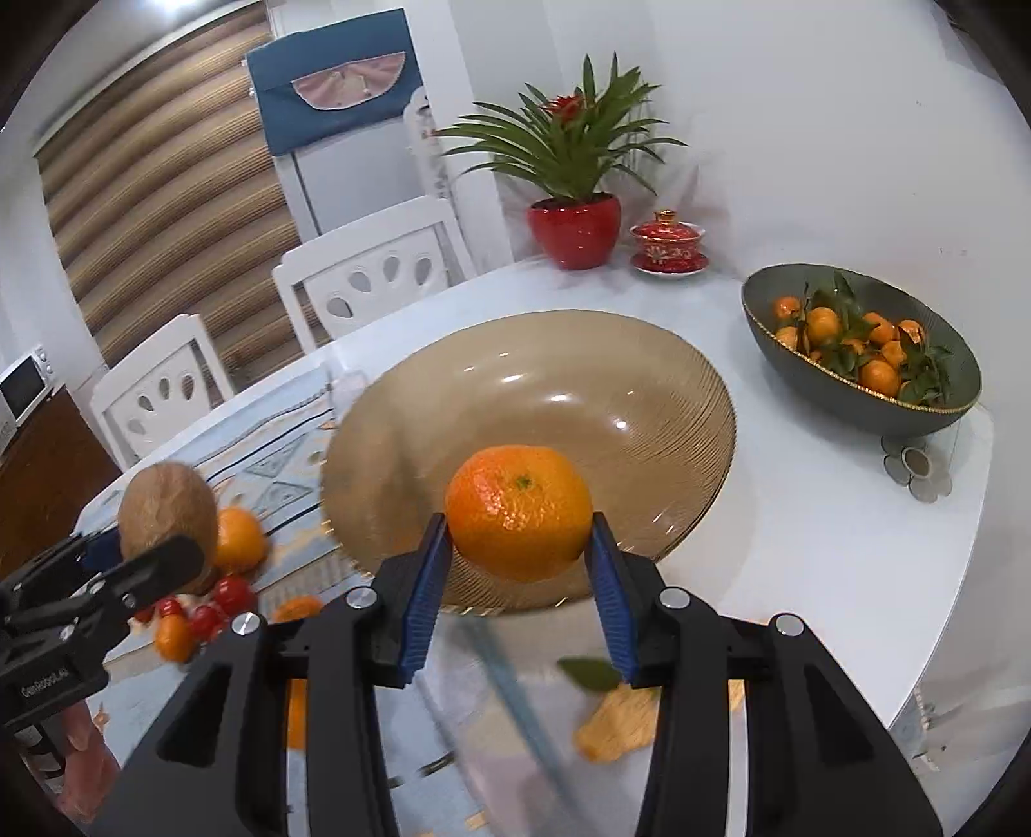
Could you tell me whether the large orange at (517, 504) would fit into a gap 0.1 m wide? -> yes
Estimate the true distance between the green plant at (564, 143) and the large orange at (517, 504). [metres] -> 0.552 m
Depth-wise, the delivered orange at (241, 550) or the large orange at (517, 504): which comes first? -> the large orange
